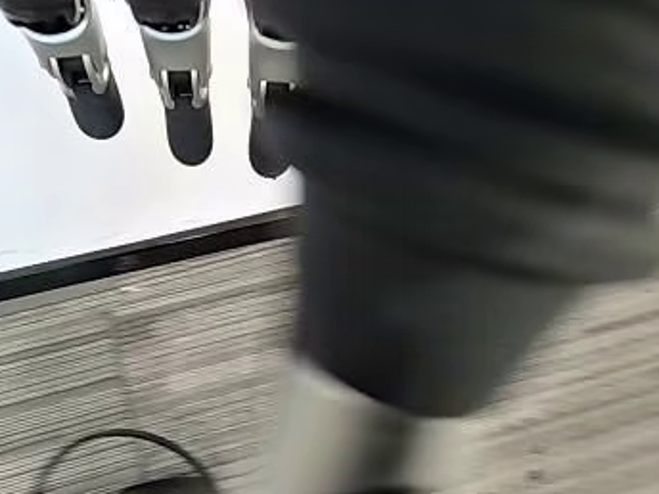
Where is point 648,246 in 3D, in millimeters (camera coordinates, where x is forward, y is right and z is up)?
(70, 33, 0)

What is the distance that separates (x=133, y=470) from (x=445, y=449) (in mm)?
531

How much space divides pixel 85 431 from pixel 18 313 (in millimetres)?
143

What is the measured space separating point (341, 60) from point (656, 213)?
36 millimetres

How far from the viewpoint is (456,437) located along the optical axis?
0.086 m

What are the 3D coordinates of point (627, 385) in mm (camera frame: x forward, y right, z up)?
(698, 315, -153)

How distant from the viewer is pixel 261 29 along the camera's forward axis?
5.02 inches

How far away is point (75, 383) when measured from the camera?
0.560 m

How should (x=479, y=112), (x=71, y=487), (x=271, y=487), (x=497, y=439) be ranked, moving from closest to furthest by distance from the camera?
(x=479, y=112)
(x=271, y=487)
(x=71, y=487)
(x=497, y=439)

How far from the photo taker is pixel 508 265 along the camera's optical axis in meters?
0.068

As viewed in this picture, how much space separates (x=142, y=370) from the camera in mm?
581

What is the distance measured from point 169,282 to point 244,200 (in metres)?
0.119

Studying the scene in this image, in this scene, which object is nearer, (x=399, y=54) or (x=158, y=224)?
(x=399, y=54)

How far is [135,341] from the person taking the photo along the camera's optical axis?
59.0cm

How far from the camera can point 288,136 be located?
2.89 inches

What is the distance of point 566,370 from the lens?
689 mm

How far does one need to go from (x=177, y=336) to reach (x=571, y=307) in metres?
0.565

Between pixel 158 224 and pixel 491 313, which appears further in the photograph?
pixel 158 224

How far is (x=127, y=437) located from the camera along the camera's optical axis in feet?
1.806

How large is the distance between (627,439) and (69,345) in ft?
1.935

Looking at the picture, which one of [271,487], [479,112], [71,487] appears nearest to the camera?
[479,112]

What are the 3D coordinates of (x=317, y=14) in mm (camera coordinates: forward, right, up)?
(64, -2, 23)

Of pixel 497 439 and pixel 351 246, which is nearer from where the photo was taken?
pixel 351 246
